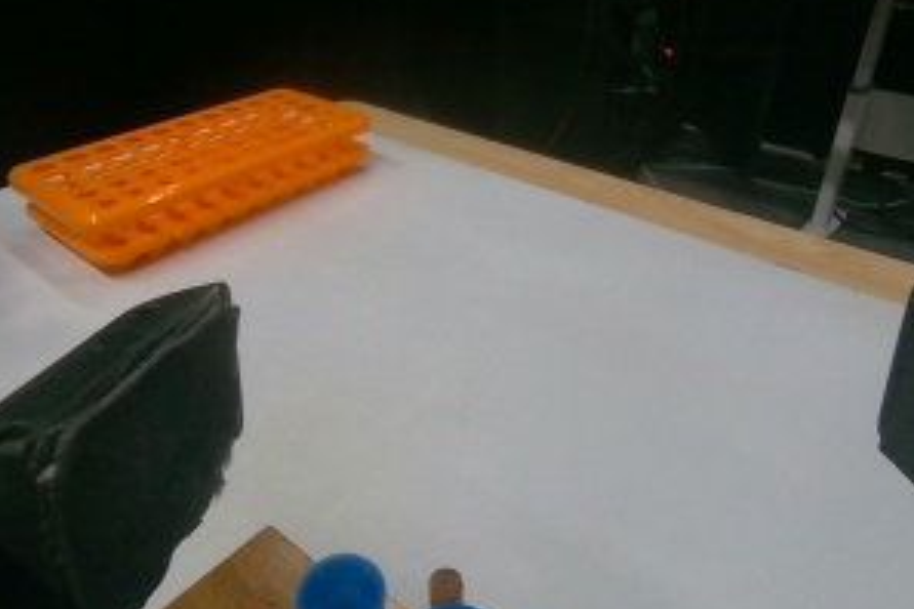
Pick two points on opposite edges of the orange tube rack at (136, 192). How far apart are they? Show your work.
Actual size ≈ 24.4 cm
Edge pixels: (40, 226), (363, 127)
Apparent size = √((363 - 40)² + (226 - 127)²) = 338 px
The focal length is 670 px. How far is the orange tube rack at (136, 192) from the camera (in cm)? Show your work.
Depth = focal length × actual size / apparent size = 670 × 24.4 / 338 = 48.4 cm
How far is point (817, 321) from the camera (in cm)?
40.1
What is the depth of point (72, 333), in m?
0.388
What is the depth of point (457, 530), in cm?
27.9
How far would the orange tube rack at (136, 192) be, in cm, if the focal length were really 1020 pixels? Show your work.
Depth = focal length × actual size / apparent size = 1020 × 24.4 / 338 = 73.6 cm
